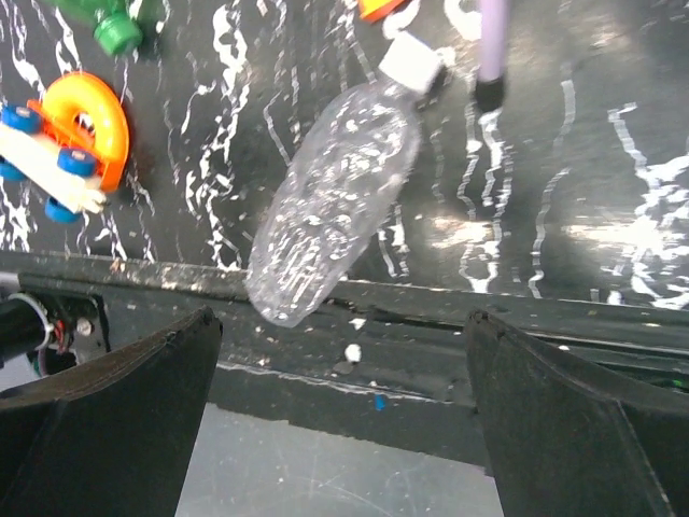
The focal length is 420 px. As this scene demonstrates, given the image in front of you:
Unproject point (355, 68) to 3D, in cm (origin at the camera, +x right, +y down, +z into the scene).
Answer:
(0.7, -13.2, 28.5)

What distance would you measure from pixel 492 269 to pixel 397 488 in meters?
0.223

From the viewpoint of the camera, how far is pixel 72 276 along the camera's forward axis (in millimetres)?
451

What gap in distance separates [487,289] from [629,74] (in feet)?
0.500

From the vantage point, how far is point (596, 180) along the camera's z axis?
0.841 ft

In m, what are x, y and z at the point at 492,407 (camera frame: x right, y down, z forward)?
(0.043, 0.042, 0.121)

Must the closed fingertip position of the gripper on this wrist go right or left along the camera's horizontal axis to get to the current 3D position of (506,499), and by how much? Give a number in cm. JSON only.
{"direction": "right", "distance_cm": 4.5}

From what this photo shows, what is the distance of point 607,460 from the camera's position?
0.224 ft

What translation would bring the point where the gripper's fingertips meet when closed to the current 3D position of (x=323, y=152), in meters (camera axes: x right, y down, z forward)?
(-0.012, -0.087, 0.107)

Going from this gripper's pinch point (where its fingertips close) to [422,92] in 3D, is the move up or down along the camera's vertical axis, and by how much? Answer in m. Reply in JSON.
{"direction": "up", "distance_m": 0.117}

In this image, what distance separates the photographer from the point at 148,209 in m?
0.382

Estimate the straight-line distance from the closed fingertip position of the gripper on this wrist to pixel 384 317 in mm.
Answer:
192

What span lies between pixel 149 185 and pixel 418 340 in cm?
26.9

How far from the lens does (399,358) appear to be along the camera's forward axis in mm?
342

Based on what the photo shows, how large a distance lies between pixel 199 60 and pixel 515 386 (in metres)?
0.325

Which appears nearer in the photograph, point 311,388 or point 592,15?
point 592,15

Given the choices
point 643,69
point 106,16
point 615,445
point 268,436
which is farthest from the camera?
point 268,436

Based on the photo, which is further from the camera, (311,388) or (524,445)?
(311,388)

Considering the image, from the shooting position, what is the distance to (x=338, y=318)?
1.155 feet

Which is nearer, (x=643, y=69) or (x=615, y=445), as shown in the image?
(x=615, y=445)

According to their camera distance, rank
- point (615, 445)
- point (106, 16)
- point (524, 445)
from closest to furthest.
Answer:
1. point (615, 445)
2. point (524, 445)
3. point (106, 16)

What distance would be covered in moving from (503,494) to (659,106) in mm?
236

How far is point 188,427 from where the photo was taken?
120 mm

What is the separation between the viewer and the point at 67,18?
1.153ft

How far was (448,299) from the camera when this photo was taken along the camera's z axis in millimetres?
313

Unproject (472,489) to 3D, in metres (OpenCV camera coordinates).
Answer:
(0.107, 0.191, 0.353)

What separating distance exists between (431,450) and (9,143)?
0.442 m
